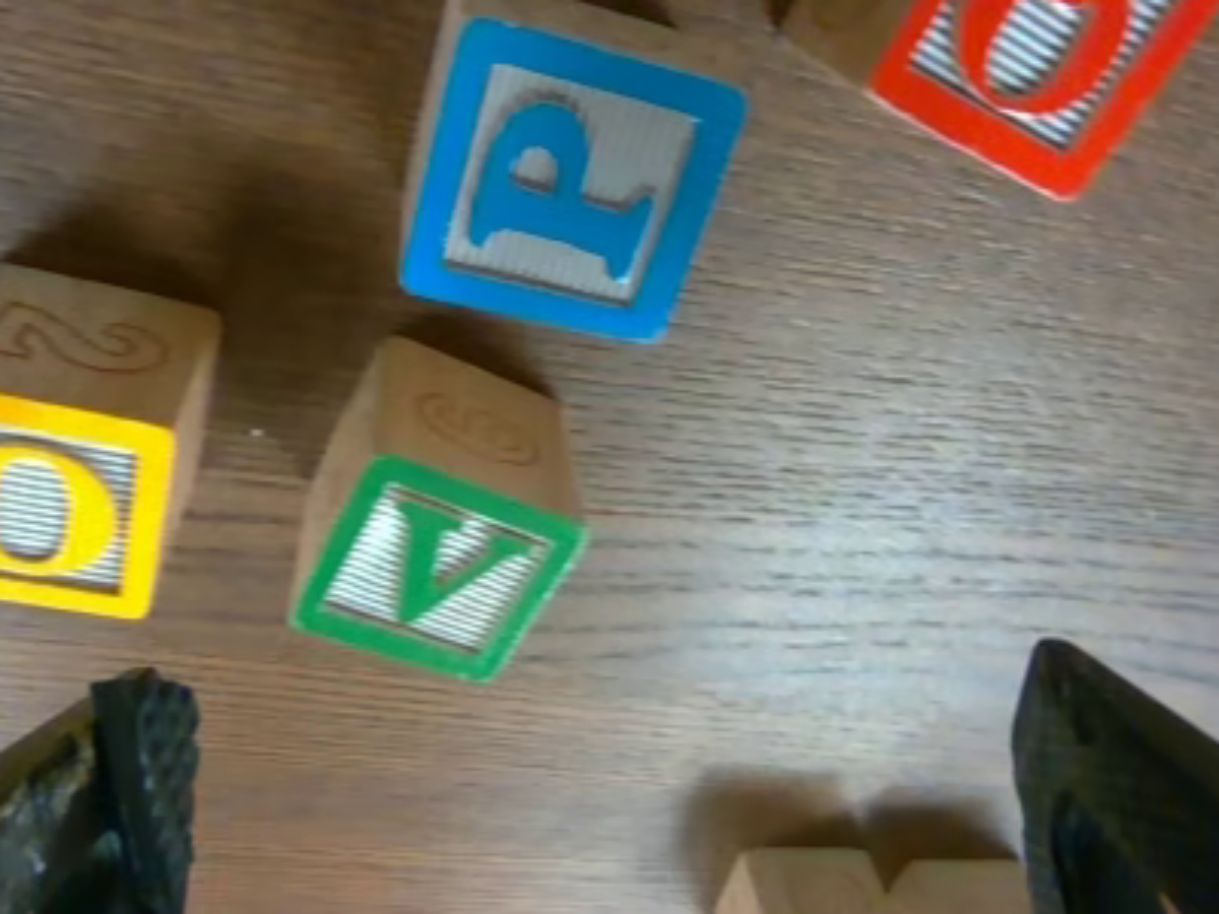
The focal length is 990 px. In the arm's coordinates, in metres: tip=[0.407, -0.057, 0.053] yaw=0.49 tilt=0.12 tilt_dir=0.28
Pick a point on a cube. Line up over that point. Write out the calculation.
Cube: at (44, 400)
Where the gripper would land: (532, 520)
Gap right in the picture ≈ -0.054 m
Gap up in the picture ≈ 0.020 m
Picture right, in the arm's axes = (cos(yaw), sin(yaw)) = (cos(0.49), sin(0.49)) = (0.882, 0.471)
Picture up, in the arm's axes = (-sin(yaw), cos(yaw)) = (-0.471, 0.882)
Move = gap right * picture right + gap up * picture up = -0.054 * (0.882, 0.471) + 0.020 * (-0.471, 0.882) = (-0.057, -0.008) m
Goal = tip + move = (0.407, -0.057) + (-0.057, -0.008) = (0.350, -0.065) m
Length of the move = sqrt((-0.057)^2 + (-0.008)^2) = 0.058 m
Already lined up (within 0.02 m)? 0.058 >= 0.02, so no
